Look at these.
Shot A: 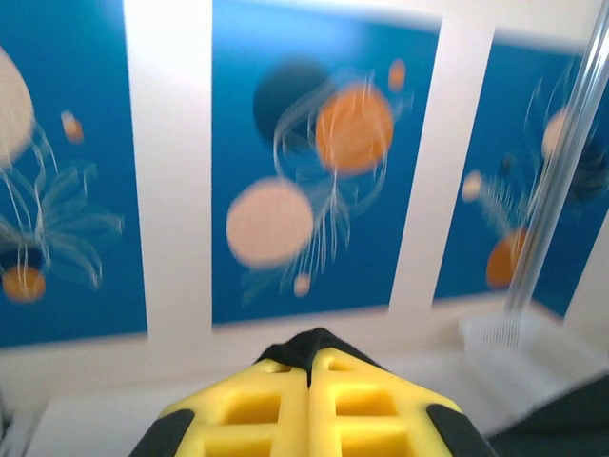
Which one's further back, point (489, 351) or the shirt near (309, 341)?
point (489, 351)

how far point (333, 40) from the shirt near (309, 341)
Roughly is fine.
approximately 65 centimetres

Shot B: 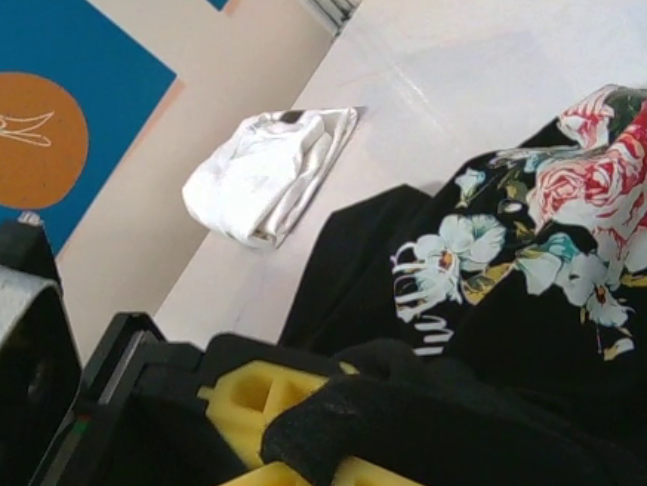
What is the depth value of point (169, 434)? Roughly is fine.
approximately 16 centimetres

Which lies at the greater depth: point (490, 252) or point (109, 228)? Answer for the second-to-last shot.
point (490, 252)

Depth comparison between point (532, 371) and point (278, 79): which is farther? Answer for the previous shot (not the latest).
point (532, 371)

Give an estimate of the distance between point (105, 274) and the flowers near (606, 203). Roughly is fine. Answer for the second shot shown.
approximately 65 centimetres

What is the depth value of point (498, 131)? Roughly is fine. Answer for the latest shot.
approximately 46 centimetres

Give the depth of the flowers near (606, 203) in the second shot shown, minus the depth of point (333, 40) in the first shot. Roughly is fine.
-36 centimetres

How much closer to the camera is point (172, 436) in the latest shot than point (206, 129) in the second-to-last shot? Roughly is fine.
47 centimetres

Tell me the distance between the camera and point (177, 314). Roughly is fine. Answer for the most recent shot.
approximately 69 centimetres

